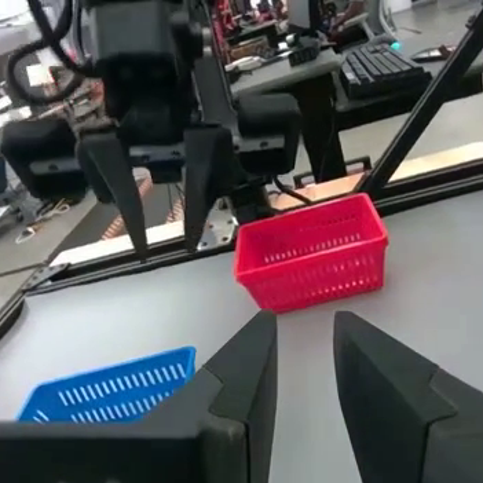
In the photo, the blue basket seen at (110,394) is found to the left of the gripper.
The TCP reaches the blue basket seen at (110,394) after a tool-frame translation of 14.5 centimetres left, 19.1 centimetres down and 22.2 centimetres forward.
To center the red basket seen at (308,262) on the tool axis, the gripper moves 3.0 centimetres right and 9.9 centimetres down.
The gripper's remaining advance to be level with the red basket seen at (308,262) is 30.2 centimetres.
